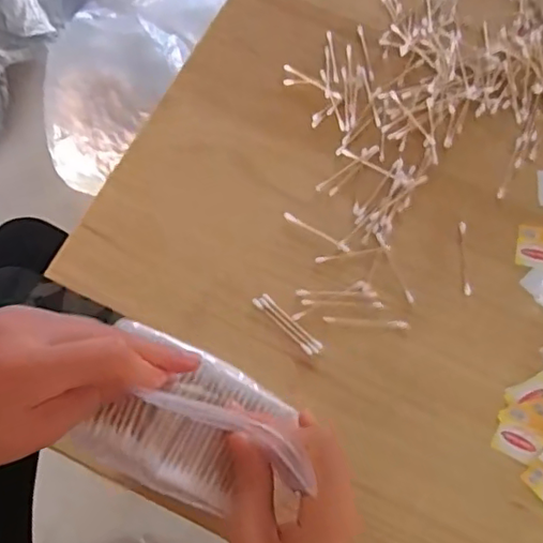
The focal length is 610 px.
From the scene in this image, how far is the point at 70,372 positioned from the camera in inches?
10.87

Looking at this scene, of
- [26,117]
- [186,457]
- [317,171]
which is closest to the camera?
[186,457]

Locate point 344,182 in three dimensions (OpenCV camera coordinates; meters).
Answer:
(0.071, -0.085, 0.599)

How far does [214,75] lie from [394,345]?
330mm

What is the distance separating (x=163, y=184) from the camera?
592 millimetres

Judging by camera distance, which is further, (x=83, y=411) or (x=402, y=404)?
(x=402, y=404)

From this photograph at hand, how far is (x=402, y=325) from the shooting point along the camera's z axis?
0.531m

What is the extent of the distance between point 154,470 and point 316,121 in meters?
0.411

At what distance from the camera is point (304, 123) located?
24.79 inches

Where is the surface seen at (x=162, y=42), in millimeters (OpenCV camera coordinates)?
(-191, -400, 1111)

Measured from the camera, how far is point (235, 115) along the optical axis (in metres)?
0.628

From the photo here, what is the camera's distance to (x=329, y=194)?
1.956ft

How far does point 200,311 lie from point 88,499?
0.645m

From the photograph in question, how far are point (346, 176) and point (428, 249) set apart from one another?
0.351 ft

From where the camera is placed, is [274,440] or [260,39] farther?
[260,39]

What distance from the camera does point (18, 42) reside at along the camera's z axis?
4.272ft

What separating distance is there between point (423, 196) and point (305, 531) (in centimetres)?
38.8

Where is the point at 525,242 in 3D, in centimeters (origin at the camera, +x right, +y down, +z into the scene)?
(23.6, -2.7, 56.9)

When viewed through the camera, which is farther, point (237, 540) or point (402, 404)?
point (402, 404)

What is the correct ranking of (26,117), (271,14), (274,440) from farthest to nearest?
(26,117), (271,14), (274,440)

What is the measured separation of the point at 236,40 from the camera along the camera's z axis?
66.1cm

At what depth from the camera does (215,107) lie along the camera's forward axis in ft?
2.065

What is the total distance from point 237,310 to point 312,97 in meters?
0.243
